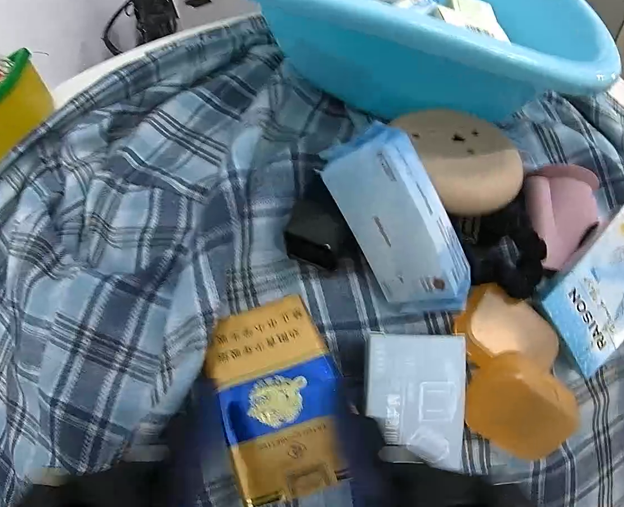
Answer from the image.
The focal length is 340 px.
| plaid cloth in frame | yes |
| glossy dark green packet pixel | not found |
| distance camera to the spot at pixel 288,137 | 209 millimeters |
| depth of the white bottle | not visible |
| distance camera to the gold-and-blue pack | 123 millimeters |
